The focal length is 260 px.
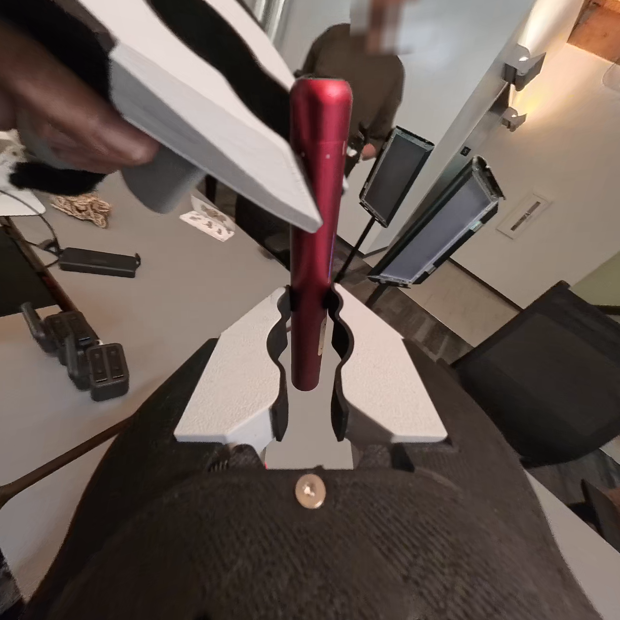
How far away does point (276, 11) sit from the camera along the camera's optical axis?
271.1 centimetres

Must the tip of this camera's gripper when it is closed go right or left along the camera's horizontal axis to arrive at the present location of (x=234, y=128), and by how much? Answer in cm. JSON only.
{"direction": "left", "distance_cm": 2.1}

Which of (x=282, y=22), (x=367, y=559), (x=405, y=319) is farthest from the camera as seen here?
(x=282, y=22)

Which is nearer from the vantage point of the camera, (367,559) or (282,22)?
(367,559)

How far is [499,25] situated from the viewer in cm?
200.1

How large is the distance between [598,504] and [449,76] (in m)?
2.996

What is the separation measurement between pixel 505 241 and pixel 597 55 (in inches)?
96.71

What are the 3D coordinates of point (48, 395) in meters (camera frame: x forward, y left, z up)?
(0.382, 0.385, -0.126)

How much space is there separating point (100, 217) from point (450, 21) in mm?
3098

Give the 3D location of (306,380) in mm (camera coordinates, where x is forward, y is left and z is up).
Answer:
(161, 2, -43)

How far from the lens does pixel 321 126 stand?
0.078 m

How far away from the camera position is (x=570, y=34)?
10.903 ft

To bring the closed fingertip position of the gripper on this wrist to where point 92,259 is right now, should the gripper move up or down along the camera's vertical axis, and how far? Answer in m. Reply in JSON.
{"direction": "up", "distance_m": 0.095}

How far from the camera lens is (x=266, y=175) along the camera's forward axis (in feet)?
0.258

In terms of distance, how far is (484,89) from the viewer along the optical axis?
236.3 cm

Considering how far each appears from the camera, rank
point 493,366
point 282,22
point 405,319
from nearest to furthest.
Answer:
point 493,366
point 405,319
point 282,22

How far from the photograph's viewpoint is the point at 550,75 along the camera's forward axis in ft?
12.107

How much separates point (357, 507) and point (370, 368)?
0.040 m

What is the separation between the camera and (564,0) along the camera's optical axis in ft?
7.566

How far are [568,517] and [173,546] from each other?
38.48 inches

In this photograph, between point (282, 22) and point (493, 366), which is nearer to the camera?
point (493, 366)

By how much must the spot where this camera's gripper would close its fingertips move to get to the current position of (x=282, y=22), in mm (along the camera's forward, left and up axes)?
(2684, 298, 3124)

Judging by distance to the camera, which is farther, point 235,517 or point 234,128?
point 234,128

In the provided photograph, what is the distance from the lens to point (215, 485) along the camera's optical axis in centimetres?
5.0

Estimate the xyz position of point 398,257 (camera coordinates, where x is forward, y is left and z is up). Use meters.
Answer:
(0.612, -0.209, 0.124)

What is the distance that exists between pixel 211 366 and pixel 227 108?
73mm

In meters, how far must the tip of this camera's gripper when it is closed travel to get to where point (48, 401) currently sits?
0.466
